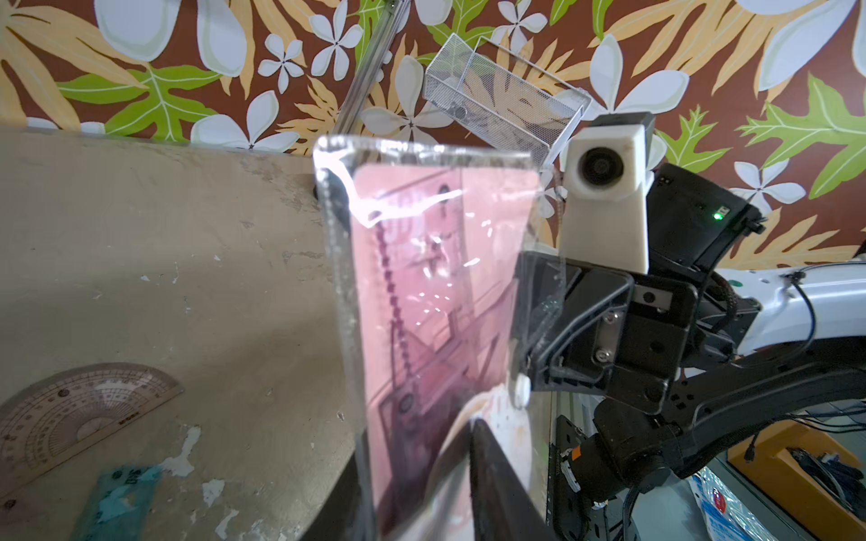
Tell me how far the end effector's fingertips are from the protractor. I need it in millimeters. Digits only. 264
